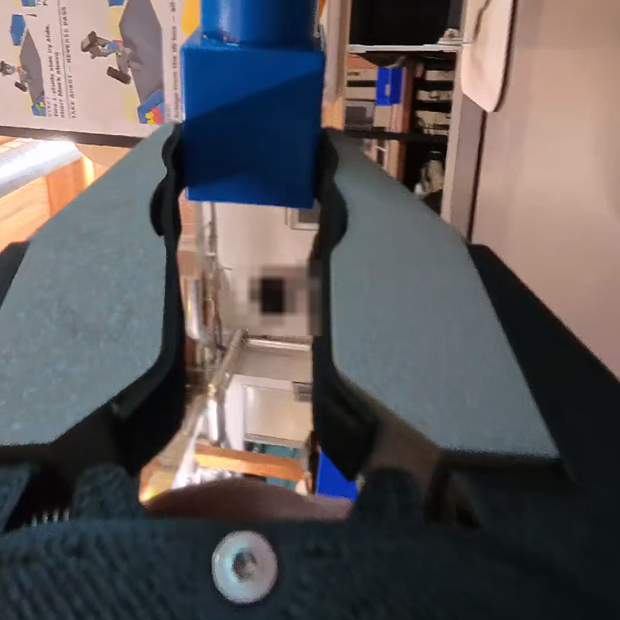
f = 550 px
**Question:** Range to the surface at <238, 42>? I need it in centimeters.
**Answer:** I'd estimate 10.7 cm.

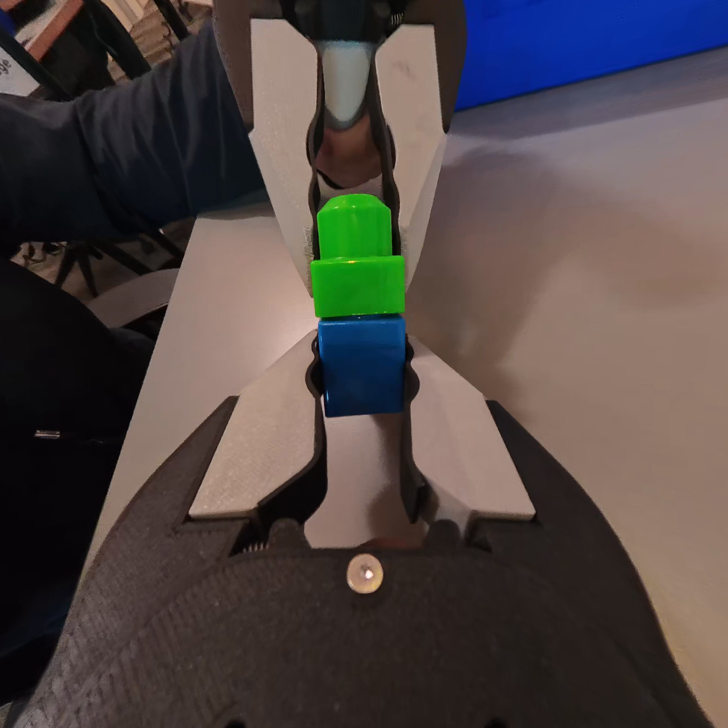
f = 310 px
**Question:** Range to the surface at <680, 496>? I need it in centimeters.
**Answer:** I'd estimate 11.8 cm.

